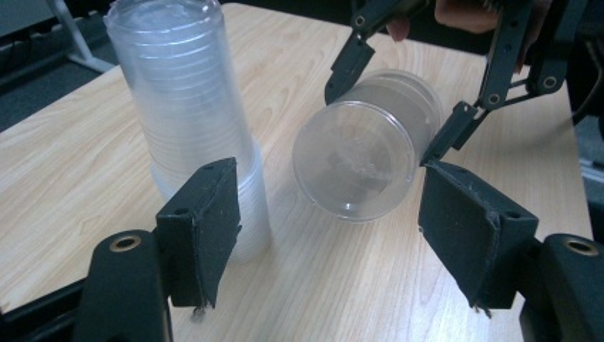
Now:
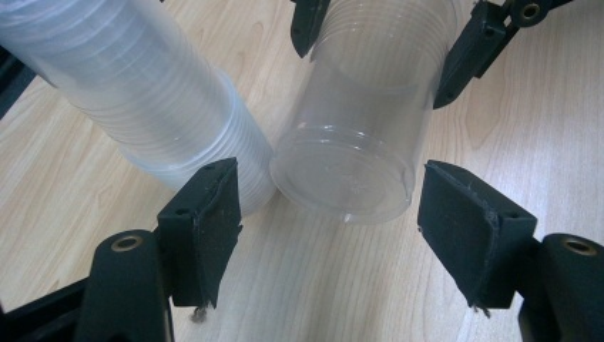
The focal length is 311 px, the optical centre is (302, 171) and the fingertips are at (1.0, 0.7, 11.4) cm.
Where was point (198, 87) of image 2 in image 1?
[237, 131]
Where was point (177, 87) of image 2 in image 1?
[222, 125]
